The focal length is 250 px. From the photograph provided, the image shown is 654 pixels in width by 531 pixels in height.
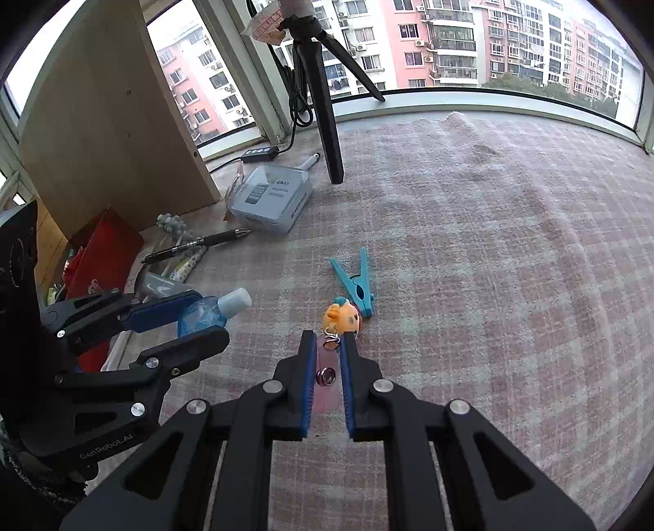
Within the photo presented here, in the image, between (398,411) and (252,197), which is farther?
(252,197)

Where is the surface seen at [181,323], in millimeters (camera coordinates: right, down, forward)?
(-93, 33, 138)

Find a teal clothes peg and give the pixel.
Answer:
(355, 281)

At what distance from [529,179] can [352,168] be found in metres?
0.205

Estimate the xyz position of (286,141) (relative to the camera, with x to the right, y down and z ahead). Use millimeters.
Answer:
(-64, -200, 346)

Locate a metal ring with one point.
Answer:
(325,375)

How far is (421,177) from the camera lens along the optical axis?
23.2 cm

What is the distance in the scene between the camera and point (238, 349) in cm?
19.0

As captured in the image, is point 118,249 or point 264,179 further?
point 118,249

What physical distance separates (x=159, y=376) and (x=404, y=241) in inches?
7.63

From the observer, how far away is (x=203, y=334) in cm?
12.2

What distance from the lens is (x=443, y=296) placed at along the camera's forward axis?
0.168 metres

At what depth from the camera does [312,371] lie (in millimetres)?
92

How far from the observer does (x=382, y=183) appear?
24.0cm

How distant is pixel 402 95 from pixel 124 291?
51.1cm

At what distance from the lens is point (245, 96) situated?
0.285 meters

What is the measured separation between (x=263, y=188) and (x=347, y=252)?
0.363 feet

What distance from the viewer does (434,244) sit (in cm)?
19.1

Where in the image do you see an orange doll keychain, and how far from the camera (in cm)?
(341,319), 13.5 cm

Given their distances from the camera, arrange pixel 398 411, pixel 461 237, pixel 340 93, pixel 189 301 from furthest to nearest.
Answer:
pixel 340 93, pixel 461 237, pixel 189 301, pixel 398 411
